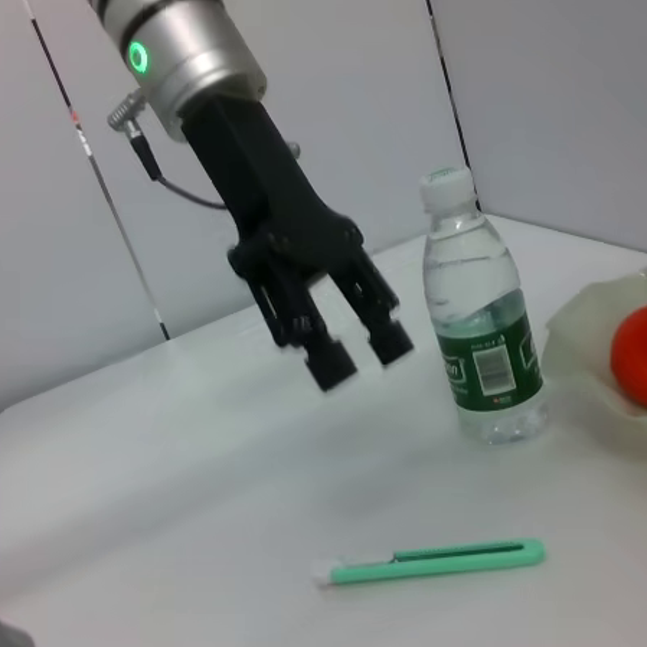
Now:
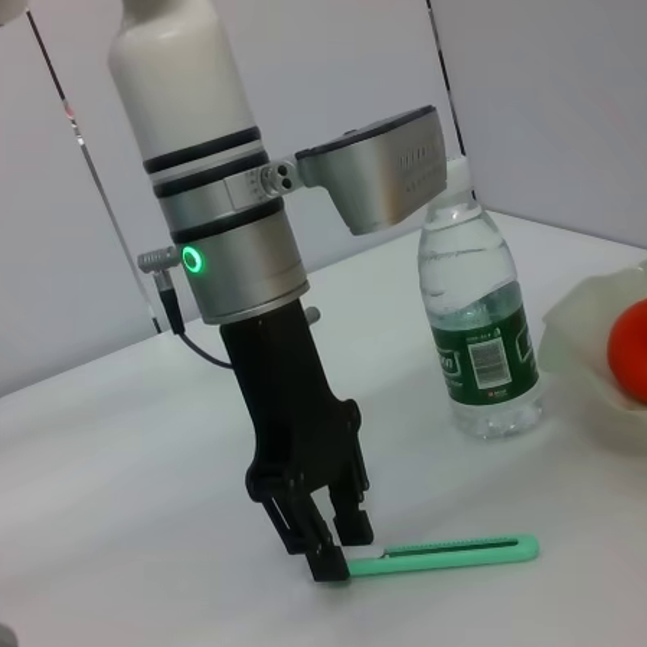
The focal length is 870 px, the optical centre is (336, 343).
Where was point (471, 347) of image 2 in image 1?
[476, 355]
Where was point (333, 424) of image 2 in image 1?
moved
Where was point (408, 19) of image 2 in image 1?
[411, 27]
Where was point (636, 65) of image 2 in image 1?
[636, 73]
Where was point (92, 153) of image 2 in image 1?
[100, 162]
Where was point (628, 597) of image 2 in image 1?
[632, 600]
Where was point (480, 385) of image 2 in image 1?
[485, 391]
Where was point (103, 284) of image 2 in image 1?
[111, 292]
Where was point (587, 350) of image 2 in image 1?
[590, 356]
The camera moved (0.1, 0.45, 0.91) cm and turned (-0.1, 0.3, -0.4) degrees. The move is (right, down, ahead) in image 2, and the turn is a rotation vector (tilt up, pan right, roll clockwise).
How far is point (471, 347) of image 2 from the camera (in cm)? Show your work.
In image 1: (476, 355)
Lens distortion: small
Without the rotation = (476, 355) rotated by (0.1, -0.3, 0.4) degrees = (471, 354)
Shift in y = 354 - 347 = 7 px, too small to triangulate
Depth ≈ 53.2 cm
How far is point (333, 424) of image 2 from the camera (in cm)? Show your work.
In image 1: it moved, so can't triangulate
Depth ≈ 43.6 cm
